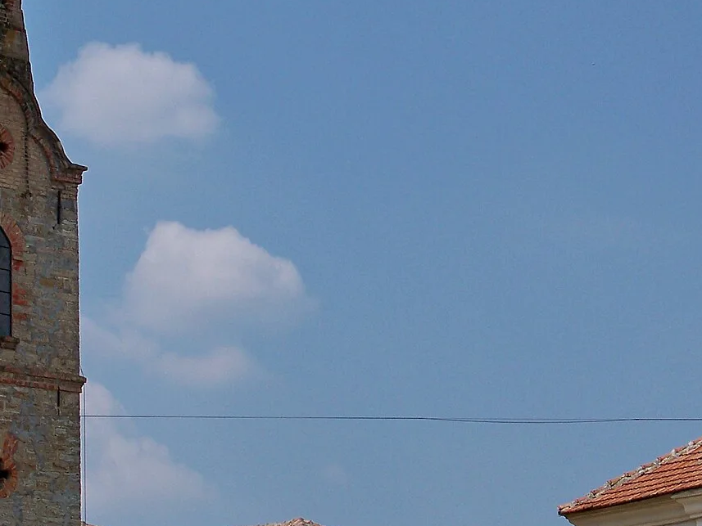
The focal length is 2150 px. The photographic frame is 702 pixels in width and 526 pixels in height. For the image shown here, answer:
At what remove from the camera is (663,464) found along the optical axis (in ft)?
117

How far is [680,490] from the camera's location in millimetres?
33691

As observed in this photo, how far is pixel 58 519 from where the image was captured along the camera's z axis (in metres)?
33.8

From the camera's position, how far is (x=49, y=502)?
3367 cm

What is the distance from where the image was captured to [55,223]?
34.9 metres

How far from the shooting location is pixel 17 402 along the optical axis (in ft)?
110

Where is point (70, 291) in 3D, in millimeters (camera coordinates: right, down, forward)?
(-4537, 463, 34789)

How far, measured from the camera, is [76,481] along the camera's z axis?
34.1 metres

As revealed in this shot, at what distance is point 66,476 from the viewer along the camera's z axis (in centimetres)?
3398

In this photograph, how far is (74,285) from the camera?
34.9 m
